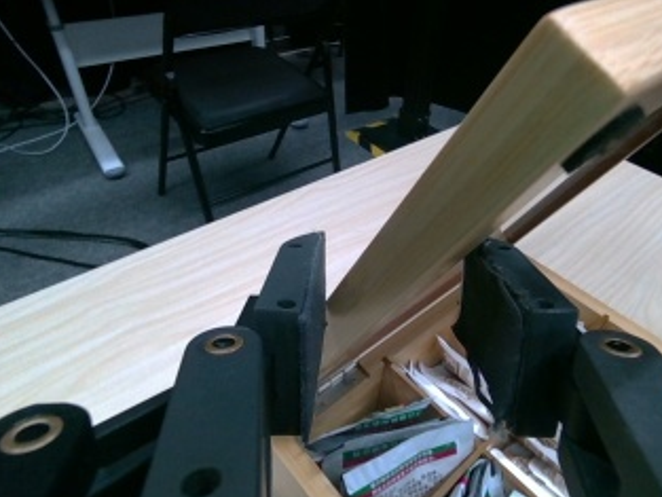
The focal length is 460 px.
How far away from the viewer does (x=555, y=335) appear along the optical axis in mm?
72

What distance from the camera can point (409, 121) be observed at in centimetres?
166.2

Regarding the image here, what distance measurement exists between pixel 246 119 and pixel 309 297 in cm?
112.5

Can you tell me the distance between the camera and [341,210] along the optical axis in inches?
19.44

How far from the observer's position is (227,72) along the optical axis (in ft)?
4.245

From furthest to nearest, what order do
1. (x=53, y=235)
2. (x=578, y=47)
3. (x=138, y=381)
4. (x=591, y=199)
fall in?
(x=53, y=235) → (x=591, y=199) → (x=138, y=381) → (x=578, y=47)

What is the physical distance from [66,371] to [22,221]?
1340 mm

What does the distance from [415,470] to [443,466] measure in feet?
0.049

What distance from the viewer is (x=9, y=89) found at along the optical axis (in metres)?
1.833

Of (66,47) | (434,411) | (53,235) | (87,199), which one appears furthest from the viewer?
(66,47)

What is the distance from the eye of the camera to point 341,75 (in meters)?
2.214

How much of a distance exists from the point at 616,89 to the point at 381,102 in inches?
74.90

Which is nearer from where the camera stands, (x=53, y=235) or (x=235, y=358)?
(x=235, y=358)

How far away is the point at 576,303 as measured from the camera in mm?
303

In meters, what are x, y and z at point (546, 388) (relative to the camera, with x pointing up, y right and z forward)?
(-0.024, 0.037, 0.076)

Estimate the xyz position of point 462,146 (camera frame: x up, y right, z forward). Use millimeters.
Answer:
(15, 20, 68)

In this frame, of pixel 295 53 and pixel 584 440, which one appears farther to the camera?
pixel 295 53

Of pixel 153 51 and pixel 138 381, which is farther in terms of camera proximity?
pixel 153 51

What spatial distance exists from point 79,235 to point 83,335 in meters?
1.162

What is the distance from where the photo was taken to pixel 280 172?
1.672m

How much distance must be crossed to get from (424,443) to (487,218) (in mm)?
179

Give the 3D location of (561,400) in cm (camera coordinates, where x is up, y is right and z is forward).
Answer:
(-2.6, 3.9, 7.5)

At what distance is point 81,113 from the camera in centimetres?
177.6
